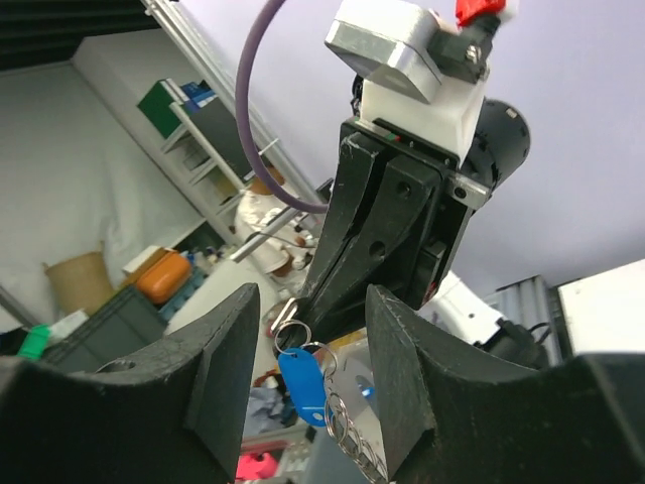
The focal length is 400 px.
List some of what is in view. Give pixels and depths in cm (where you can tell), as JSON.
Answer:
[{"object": "keyring", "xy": [285, 311]}, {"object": "blue-headed key", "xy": [305, 388], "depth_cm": 20.7}, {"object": "silver chain", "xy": [352, 442]}]

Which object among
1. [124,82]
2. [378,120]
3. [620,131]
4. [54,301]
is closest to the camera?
[378,120]

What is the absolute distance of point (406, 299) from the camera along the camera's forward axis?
0.23 meters

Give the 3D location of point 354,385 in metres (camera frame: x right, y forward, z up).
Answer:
(0.019, 0.226, -0.083)

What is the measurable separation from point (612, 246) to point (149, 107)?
9.491ft

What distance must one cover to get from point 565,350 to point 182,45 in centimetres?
84.7

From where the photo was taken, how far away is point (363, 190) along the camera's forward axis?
7.50 inches

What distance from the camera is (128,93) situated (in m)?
2.83

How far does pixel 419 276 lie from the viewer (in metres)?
0.22

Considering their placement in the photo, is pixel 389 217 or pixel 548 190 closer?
pixel 389 217

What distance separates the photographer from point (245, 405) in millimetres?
118

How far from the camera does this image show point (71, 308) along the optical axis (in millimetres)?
2168

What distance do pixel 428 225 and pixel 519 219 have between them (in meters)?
0.64

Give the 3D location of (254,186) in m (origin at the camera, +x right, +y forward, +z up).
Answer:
(-0.296, 1.782, 0.245)

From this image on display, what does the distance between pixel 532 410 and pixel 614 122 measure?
29.43 inches

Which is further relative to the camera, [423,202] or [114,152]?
[114,152]

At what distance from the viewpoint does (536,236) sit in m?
0.75

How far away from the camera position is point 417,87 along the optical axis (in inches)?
6.24
